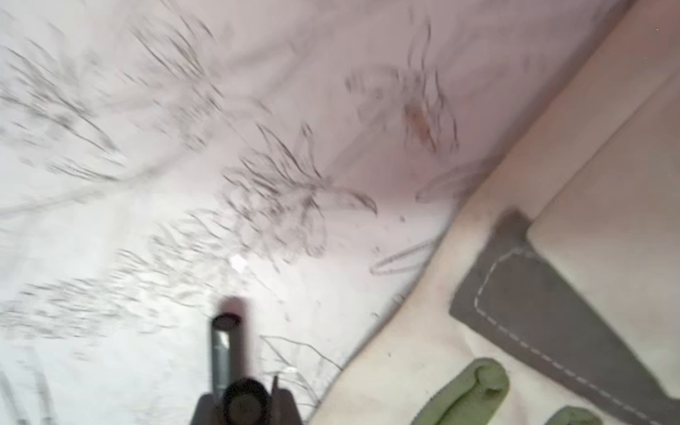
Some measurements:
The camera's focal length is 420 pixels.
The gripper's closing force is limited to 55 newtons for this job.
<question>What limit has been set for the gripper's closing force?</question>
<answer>The closing force is limited to 55 newtons.</answer>
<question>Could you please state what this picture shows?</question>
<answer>The picture shows a cream, grey and green fabric item on a pale surface with plant-like line patterns, with dark, gripper-like parts at the lower edge.</answer>
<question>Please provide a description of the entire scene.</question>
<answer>A pale surface decorated with fine, dark, plant-like line patterns fills much of the view. On the right lies a cream-coloured fabric item with a grey section bearing light stitching, and green pieces are visible near the bottom. A dark, cylindrical object and dark gripper-like parts appear at the lower edge.</answer>
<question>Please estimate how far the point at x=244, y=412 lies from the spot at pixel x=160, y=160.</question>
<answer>93 mm</answer>
